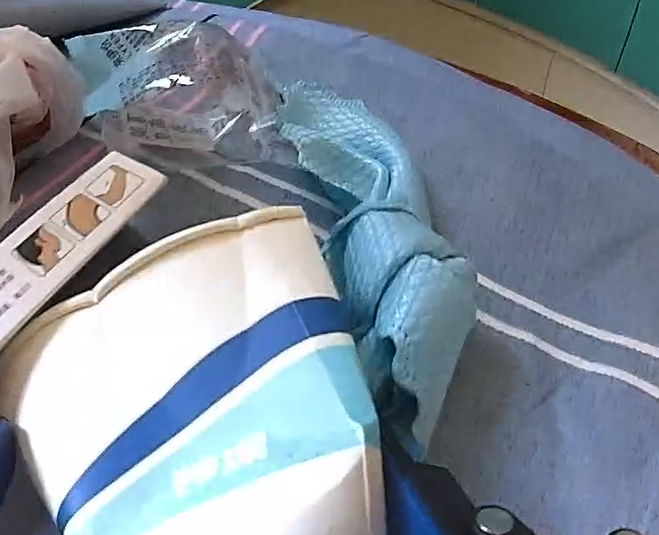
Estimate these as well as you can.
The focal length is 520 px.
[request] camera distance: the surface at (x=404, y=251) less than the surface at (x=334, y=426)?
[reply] No.
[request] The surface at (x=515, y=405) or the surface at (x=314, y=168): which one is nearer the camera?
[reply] surface at (x=515, y=405)
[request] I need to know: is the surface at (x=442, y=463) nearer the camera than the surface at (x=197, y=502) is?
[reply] No.
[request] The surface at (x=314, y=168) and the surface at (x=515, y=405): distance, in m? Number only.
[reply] 0.096
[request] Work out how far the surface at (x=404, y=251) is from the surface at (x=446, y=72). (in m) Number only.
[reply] 0.137
